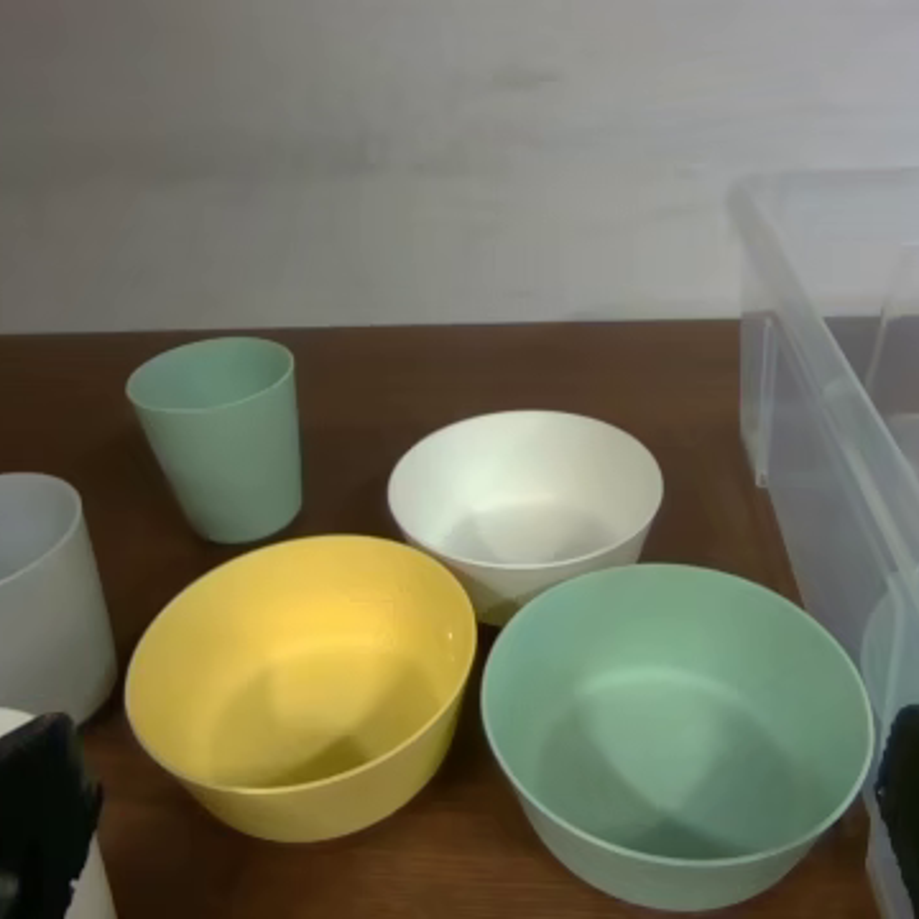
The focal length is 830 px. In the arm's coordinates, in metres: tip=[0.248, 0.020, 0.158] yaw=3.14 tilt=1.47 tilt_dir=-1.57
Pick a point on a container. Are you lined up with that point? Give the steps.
Container: at (677, 718)
Going straight down, the gripper lands: below the picture
Gap right in the picture: about 0.059 m
Gap up in the picture: about 0.145 m
Picture right, in the arm's axes = (cos(yaw), sin(yaw)) = (cos(3.14), sin(3.14)) = (-1.000, 0.002)
Picture up, in the arm's axes = (-sin(yaw), cos(yaw)) = (-0.002, -1.000)
Move = gap right * picture right + gap up * picture up = 0.059 * (-1.000, 0.002) + 0.145 * (-0.002, -1.000) = (-0.059, -0.145) m
New position = tip + move = (0.248, 0.020) + (-0.059, -0.145) = (0.189, -0.125) m
Distance to move = sqrt((-0.059)^2 + (-0.145)^2) = 0.157 m
Lined up (within 0.02 m)? 0.157 >= 0.02, so no
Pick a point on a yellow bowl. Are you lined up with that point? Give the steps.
Yellow bowl: at (297, 677)
Going straight down, the gripper lands: below the picture
Gap right in the picture: about -0.082 m
Gap up in the picture: about 0.157 m
Picture right, in the arm's axes = (cos(yaw), sin(yaw)) = (cos(3.14), sin(3.14)) = (-1.000, 0.002)
Picture up, in the arm's axes = (-sin(yaw), cos(yaw)) = (-0.002, -1.000)
Move = gap right * picture right + gap up * picture up = -0.082 * (-1.000, 0.002) + 0.157 * (-0.002, -1.000) = (0.082, -0.157) m
New position = tip + move = (0.248, 0.020) + (0.082, -0.157) = (0.330, -0.137) m
Distance to move = sqrt(0.082^2 + (-0.157)^2) = 0.177 m
Lined up (within 0.02 m)? 0.177 >= 0.02, so no
